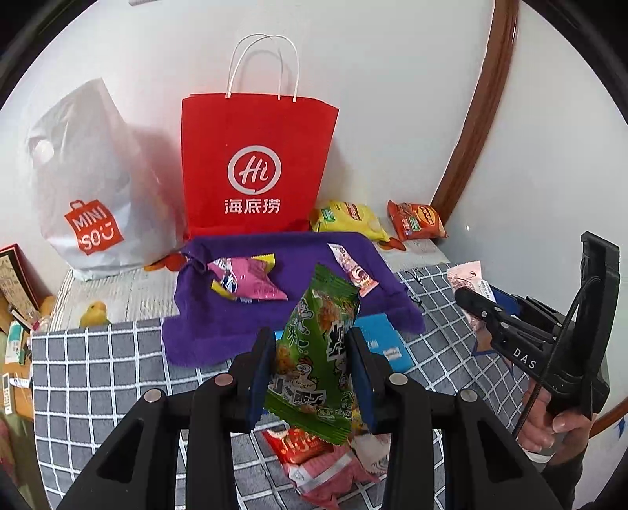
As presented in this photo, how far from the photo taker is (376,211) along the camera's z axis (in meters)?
0.635

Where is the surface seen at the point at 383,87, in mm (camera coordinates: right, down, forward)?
(156, -389, 380)

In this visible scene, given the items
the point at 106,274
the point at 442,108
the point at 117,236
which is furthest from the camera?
the point at 442,108

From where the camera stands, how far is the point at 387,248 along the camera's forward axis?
1.755ft

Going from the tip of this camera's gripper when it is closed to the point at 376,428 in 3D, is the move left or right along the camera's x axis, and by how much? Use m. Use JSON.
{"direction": "right", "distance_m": 0.021}

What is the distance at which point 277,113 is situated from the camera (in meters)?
0.282

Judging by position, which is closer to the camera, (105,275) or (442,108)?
(105,275)

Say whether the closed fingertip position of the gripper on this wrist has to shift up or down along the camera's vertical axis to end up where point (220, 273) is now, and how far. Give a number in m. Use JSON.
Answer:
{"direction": "up", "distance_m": 0.033}

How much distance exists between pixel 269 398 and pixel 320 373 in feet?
0.097

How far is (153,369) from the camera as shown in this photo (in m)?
0.237

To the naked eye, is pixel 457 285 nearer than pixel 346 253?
Yes

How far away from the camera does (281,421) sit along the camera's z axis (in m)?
0.236

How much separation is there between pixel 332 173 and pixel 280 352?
484 mm

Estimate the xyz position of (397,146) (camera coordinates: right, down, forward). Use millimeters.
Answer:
(214, -307, 504)

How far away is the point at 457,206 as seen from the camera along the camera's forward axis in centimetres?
62.6

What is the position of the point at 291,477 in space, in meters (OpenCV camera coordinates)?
(-0.017, 0.197, 0.170)

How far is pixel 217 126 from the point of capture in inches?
10.63

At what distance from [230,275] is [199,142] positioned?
19.5 centimetres

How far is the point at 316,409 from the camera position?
10.1 centimetres

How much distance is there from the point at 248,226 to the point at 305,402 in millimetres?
355

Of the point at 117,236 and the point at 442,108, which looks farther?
the point at 442,108

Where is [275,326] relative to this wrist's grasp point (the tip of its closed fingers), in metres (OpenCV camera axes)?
(-0.046, 0.040, 0.196)

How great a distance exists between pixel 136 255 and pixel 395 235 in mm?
572

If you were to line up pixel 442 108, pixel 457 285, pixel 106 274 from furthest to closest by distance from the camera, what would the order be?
pixel 442 108 > pixel 106 274 > pixel 457 285

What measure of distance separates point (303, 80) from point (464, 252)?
2.082 ft

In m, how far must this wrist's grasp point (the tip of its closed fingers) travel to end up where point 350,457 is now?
0.149

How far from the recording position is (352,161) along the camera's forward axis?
1.651 feet
